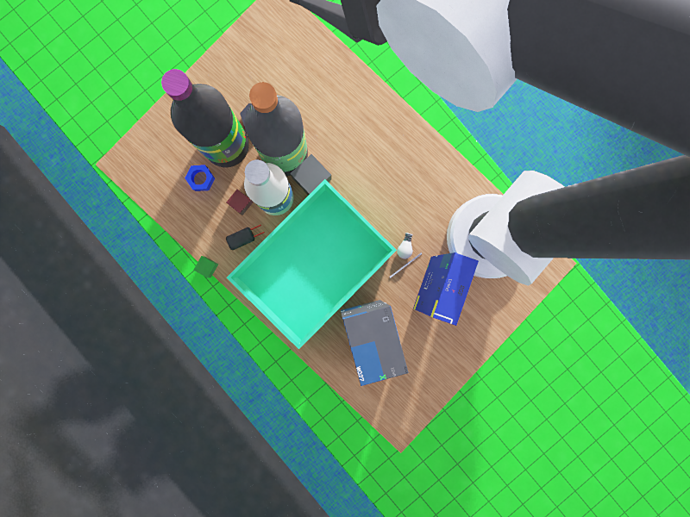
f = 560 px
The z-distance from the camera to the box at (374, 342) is 75 centimetres.
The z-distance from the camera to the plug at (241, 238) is 90 centimetres.
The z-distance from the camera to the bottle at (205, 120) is 70 centimetres.
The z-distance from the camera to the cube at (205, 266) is 89 centimetres.
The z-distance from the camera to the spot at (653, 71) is 29 centimetres.
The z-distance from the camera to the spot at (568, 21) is 31 centimetres.
